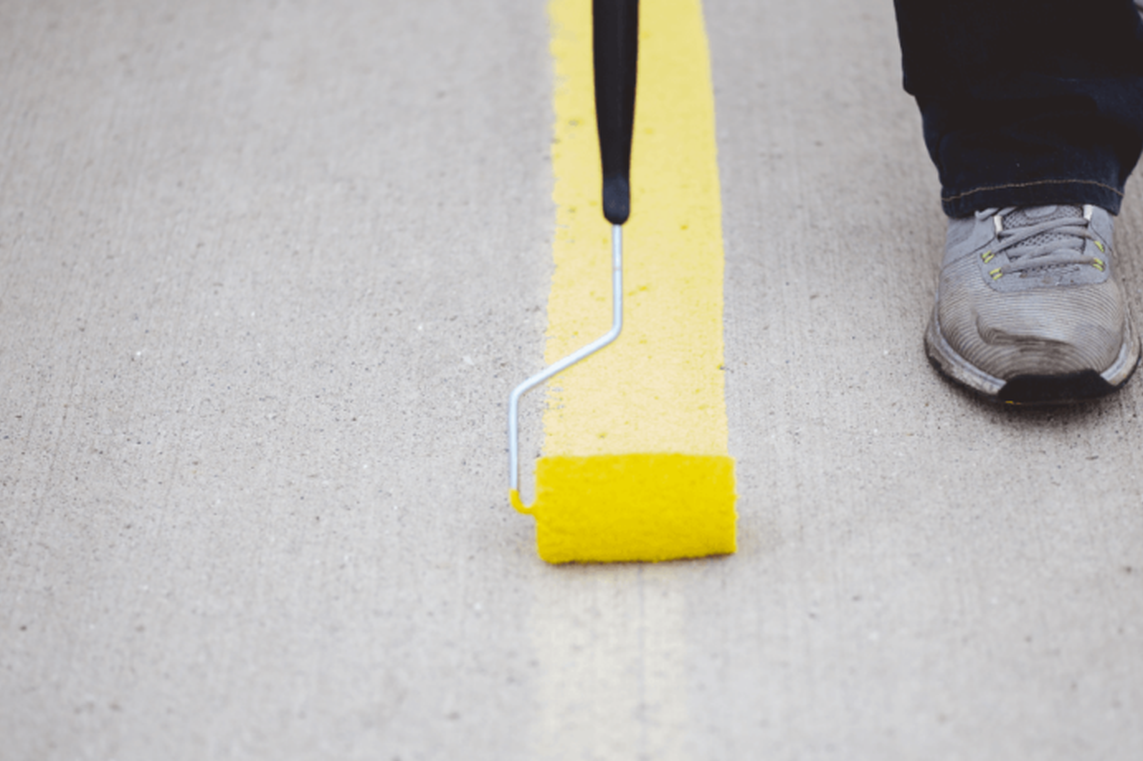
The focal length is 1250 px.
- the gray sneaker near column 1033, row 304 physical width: 0.124 m
